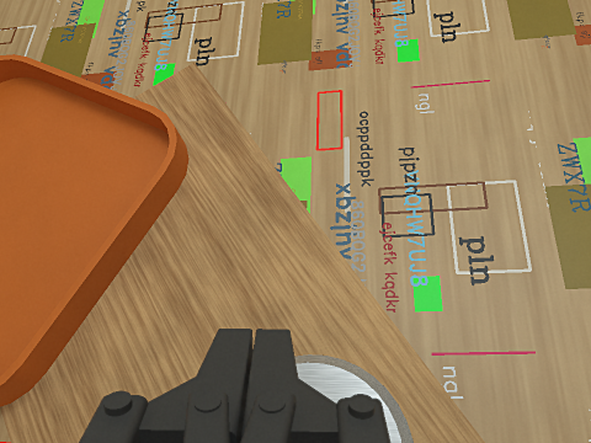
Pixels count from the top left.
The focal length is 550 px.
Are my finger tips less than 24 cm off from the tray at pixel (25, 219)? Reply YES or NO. NO
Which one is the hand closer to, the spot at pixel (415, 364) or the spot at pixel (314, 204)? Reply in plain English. The spot at pixel (415, 364), it's closer.
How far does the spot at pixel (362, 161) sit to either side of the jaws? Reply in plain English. Should be 5.0 cm to the right.
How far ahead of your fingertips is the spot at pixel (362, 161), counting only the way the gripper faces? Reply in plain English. It's 26.1 cm.
